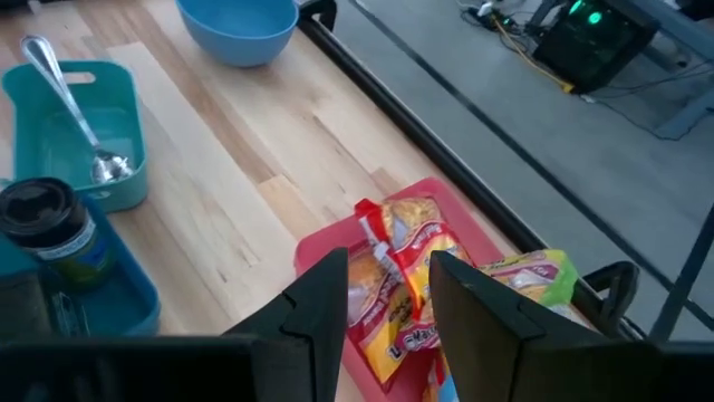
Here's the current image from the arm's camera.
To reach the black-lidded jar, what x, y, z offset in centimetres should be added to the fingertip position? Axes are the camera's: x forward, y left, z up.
(12.1, 20.8, 0.4)

